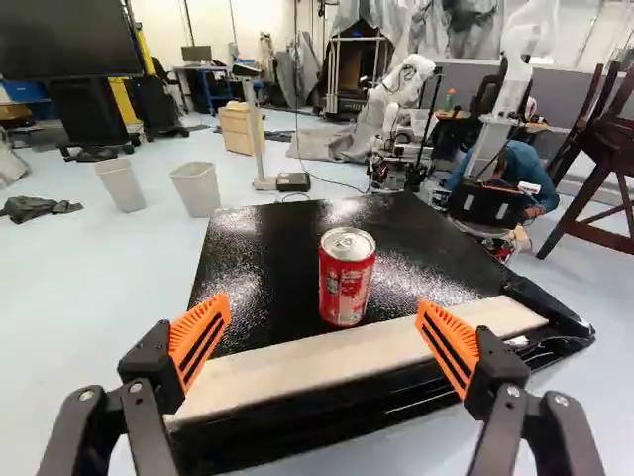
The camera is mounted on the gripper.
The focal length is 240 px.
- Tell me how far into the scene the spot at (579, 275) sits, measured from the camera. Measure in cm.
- 152.5cm
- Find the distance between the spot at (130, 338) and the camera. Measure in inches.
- 42.9in
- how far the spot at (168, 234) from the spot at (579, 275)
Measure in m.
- 2.895m
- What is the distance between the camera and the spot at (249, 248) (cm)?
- 39.9cm
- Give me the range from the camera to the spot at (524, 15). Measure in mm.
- 1056mm
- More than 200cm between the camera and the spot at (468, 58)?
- yes
